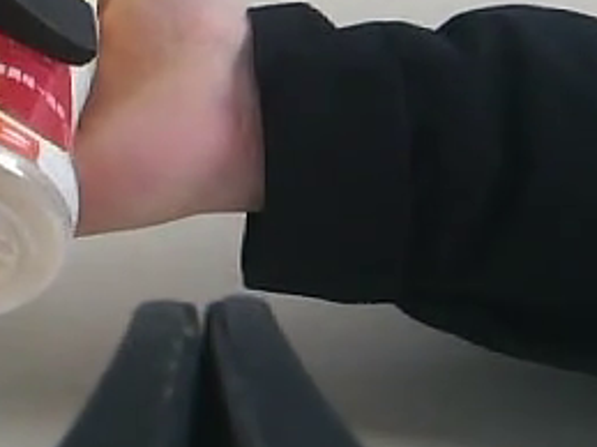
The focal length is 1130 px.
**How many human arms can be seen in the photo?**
Just one

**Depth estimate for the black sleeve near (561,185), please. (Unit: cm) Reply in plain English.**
The range from the camera to the black sleeve near (561,185) is 32.6 cm.

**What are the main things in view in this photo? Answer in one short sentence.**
A person's hand and arm in dark clothing, a container with a red and white label, and dark gripper fingers are in view against a pale surface.

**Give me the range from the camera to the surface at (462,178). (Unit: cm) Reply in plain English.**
The distance between the camera and the surface at (462,178) comes out to 32.6 cm.

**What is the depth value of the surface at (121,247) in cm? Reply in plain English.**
In camera coordinates, the surface at (121,247) has a depth of 46.1 cm.

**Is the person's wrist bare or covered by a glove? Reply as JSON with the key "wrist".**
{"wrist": "bare"}

